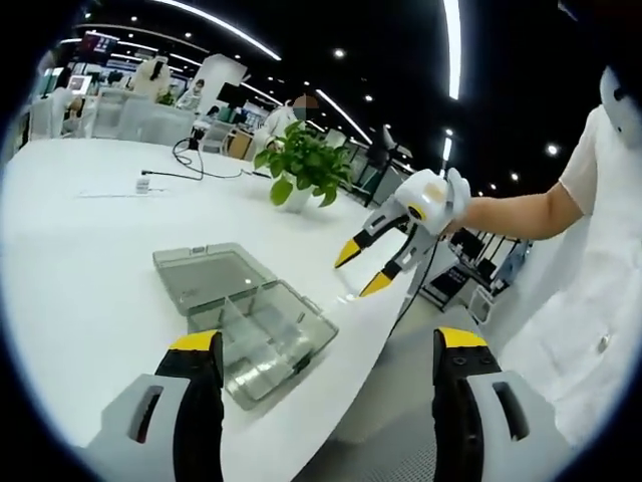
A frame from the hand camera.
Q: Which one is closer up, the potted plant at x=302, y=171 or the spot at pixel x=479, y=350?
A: When the potted plant at x=302, y=171 and the spot at pixel x=479, y=350 are compared by distance to the camera, the closer is the spot at pixel x=479, y=350.
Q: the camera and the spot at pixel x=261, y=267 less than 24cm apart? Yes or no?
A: no
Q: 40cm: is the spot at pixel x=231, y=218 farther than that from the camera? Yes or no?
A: yes
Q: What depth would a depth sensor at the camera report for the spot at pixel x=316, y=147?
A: The spot at pixel x=316, y=147 has a depth from the camera of 67.8cm.
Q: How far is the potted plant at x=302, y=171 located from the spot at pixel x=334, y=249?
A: From the potted plant at x=302, y=171 to the spot at pixel x=334, y=249 it is 27.9cm.
